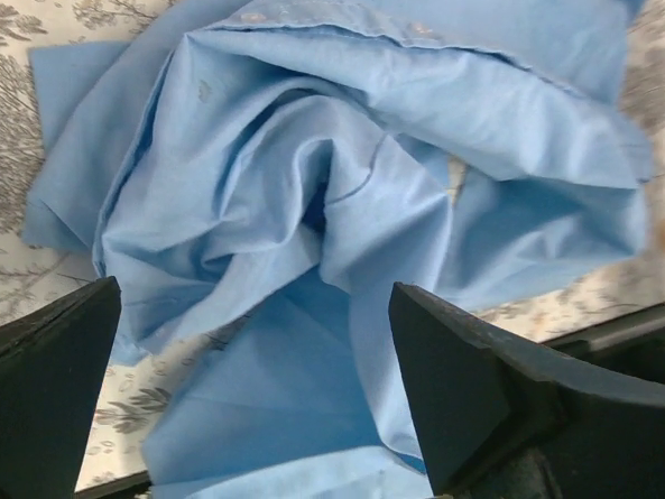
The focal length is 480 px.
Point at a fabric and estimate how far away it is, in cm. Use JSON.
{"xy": [267, 204], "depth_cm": 22.1}
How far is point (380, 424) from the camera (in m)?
0.201
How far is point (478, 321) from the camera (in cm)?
10.8
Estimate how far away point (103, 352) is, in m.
0.137
